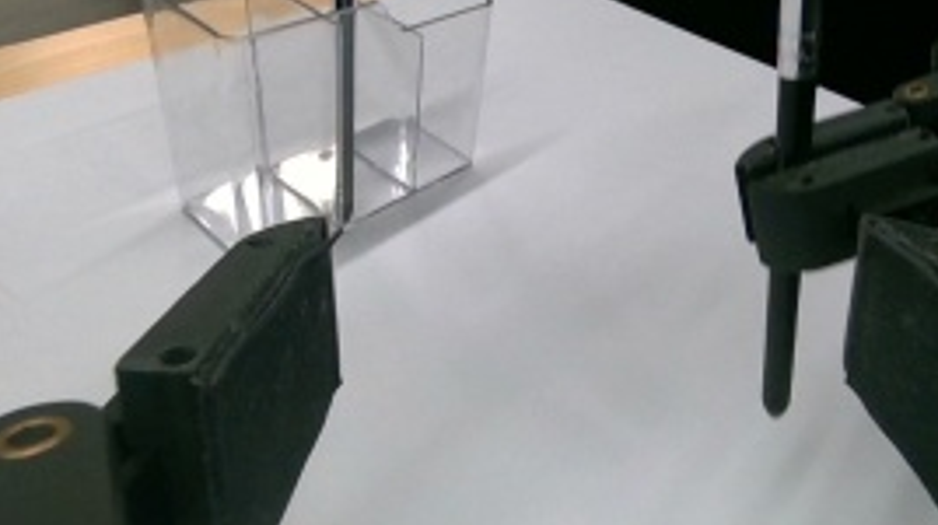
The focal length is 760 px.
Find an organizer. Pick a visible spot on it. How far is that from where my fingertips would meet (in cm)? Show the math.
Where the fingertips would meet: pixel (580, 270), depth ~ 11.4 cm
Organizer: pixel (239, 89), depth ~ 25.3 cm
Ahead = object depth - fingertip depth = 25.3 - 11.4 = 13.9 cm
Right of the fingertips ~ -10.2 cm
Down from the fingertips ~ -5.1 cm
Total distance = sqrt(ahead**2 + right**2 + down**2) = sqrt(13.9**2 + (-10.2)**2 + (-5.1)**2) = 18.0 cm
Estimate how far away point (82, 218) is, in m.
0.314
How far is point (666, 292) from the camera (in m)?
0.322
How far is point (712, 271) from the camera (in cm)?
33.6
